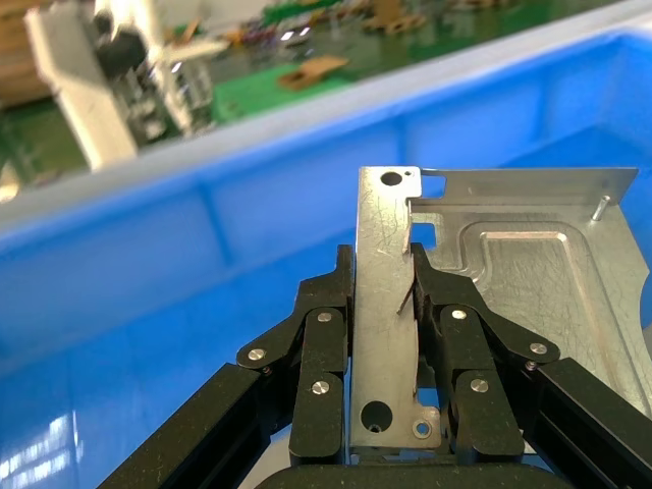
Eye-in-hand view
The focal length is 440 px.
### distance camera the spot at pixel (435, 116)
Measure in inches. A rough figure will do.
About 12 inches.

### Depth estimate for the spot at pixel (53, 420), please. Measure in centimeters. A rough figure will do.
Depth: 24 centimeters.

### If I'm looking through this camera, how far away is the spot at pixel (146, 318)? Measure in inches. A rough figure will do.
It's 11 inches away.

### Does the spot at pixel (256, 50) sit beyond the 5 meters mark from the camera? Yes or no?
no

